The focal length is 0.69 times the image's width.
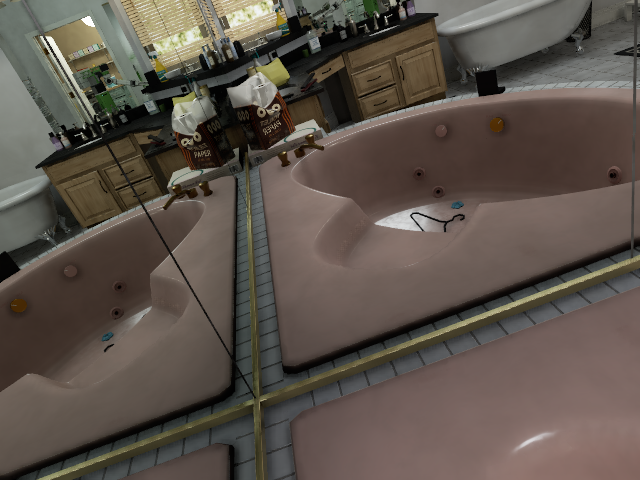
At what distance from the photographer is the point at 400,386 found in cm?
92.2

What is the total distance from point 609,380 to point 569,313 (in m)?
0.179

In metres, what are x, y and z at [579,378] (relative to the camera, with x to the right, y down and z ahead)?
(0.468, 0.250, 0.809)

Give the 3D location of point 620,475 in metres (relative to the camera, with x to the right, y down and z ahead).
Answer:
(0.485, 0.380, 0.724)

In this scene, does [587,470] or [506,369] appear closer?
[587,470]

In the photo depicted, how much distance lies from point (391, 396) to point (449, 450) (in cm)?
16.2

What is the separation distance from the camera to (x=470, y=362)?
91.6 centimetres

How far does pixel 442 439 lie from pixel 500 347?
0.788 feet

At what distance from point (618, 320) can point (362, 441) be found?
0.556 meters

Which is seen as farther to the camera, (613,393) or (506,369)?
(506,369)

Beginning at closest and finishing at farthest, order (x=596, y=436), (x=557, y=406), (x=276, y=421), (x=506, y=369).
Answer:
(x=596, y=436)
(x=557, y=406)
(x=506, y=369)
(x=276, y=421)

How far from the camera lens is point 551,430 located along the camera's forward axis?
0.751 m

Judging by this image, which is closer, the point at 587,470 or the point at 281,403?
the point at 587,470

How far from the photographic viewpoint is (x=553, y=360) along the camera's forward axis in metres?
0.858

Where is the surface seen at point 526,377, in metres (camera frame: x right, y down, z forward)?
(0.389, 0.259, 0.846)

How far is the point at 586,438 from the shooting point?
0.736 m

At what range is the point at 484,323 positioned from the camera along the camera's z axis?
100.6 cm

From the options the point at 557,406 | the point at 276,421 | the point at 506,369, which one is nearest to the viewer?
the point at 557,406

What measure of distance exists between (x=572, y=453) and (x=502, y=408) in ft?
0.398

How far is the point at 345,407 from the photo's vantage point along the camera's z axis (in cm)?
92.2

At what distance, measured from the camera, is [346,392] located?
3.224ft

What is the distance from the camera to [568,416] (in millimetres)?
758

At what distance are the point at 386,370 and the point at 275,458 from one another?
0.296 m
